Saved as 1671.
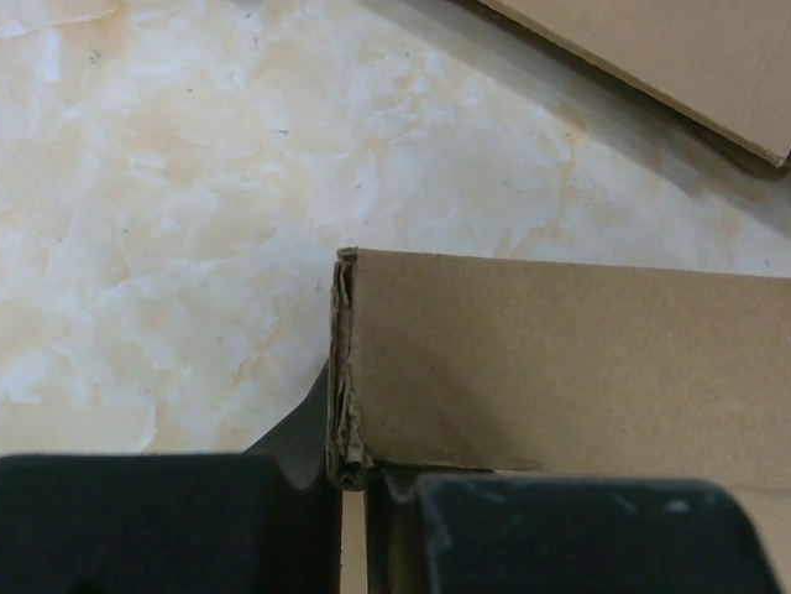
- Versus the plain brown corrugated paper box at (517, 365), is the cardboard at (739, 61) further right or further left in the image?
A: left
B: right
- B
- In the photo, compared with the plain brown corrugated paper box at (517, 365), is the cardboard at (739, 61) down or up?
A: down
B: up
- B
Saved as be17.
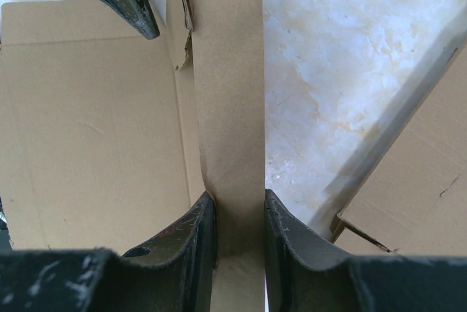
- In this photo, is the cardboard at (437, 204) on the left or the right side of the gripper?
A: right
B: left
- A
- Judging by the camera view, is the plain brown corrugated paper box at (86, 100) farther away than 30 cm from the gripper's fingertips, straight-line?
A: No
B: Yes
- A
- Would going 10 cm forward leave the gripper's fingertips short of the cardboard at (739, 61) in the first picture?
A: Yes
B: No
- A
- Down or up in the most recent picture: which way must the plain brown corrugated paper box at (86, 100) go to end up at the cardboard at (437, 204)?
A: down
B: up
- A
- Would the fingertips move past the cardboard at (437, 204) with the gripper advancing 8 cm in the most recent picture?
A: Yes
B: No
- A
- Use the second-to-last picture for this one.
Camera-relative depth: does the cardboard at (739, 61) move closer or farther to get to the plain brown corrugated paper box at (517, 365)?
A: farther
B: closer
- B
